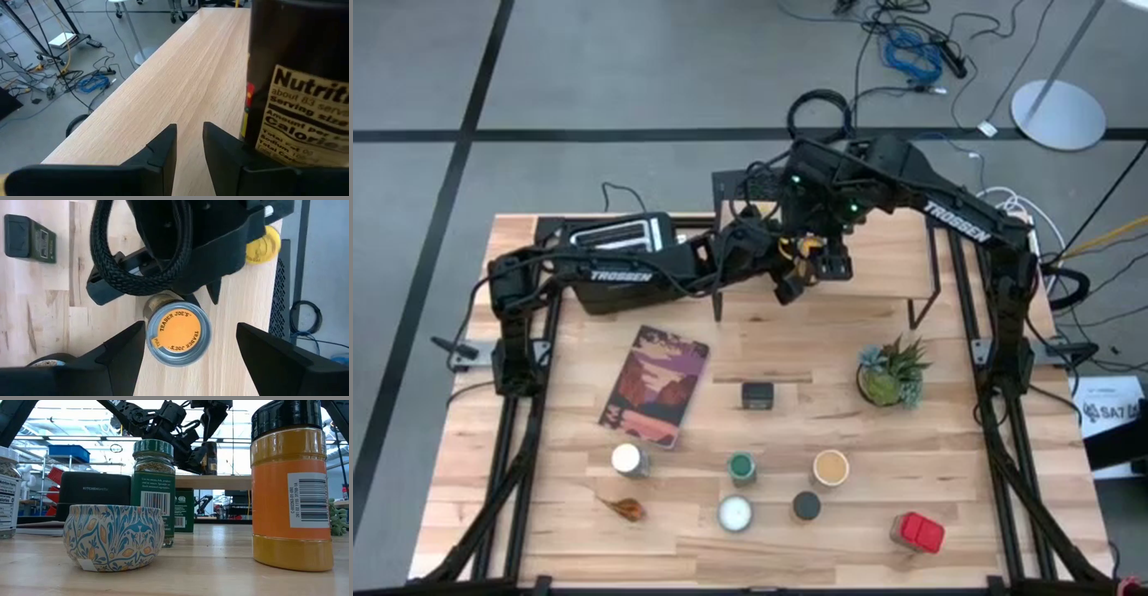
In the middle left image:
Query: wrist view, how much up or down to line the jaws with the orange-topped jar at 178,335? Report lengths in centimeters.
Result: Down 1.4 cm.
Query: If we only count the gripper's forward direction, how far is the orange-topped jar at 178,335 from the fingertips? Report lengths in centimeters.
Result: 1.4 cm.
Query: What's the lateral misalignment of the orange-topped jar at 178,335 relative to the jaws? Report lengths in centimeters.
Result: Left 0.9 cm.
